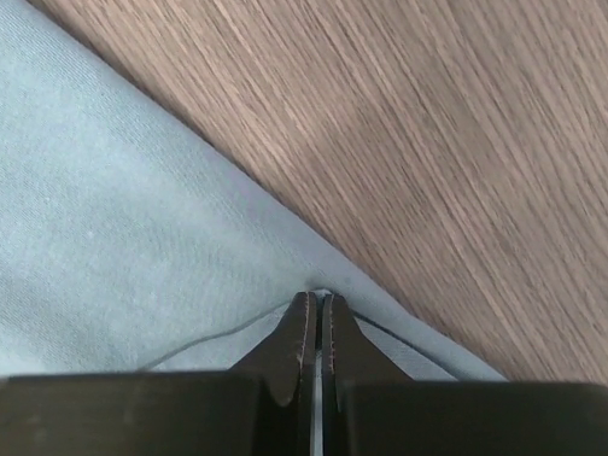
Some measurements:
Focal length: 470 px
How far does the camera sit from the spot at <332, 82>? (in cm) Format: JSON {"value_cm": 14.7}
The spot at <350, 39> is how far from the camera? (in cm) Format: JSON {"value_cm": 14.5}
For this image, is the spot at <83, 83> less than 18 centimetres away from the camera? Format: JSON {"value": true}
